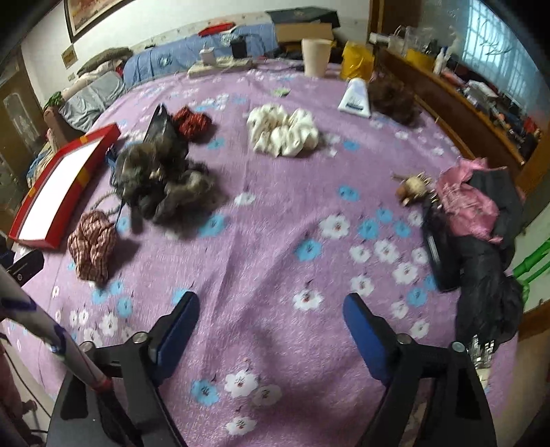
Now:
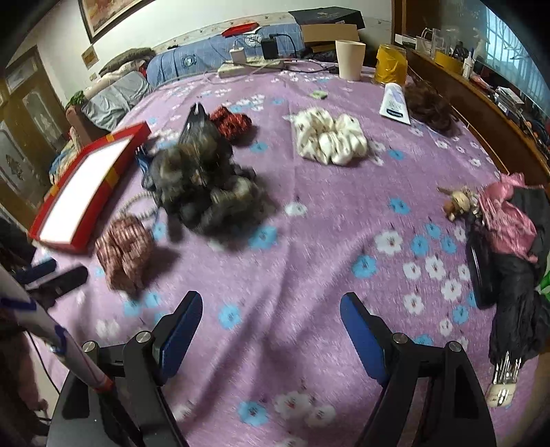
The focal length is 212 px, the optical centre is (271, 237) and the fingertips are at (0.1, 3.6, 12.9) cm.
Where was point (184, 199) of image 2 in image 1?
[142, 193]
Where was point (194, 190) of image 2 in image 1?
[151, 185]
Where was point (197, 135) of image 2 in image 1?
[155, 134]
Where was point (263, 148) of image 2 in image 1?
[219, 145]
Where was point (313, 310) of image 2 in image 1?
[257, 291]
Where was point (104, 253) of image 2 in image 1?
[74, 247]
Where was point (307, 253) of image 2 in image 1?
[252, 239]
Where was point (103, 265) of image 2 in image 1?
[74, 258]
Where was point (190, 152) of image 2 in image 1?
[148, 150]
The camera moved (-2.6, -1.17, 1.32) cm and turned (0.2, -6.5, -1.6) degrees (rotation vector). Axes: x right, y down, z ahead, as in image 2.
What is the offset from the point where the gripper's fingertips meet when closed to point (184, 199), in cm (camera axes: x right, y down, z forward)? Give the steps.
Match in image 1: (142, 193)
Lens distortion: too large to triangulate
Estimated depth ≈ 16.6 cm
Right of the camera ≈ -7.4 cm
Down from the camera ≈ -3.2 cm
Offset = (right, down, depth) - fingertips = (-7.4, -3.2, 16.6) - (0.1, 3.6, 12.9) = (-7.5, -6.8, 3.7) cm
Between the fingers? no
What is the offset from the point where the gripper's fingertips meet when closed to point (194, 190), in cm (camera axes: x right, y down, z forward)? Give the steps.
Match in image 1: (151, 185)
Lens distortion: too large to triangulate
Estimated depth ≈ 16.9 cm
Right of the camera ≈ -6.5 cm
Down from the camera ≈ -4.0 cm
Offset = (right, down, depth) - fingertips = (-6.5, -4.0, 16.9) - (0.1, 3.6, 12.9) = (-6.6, -7.6, 4.0) cm
Between the fingers? no
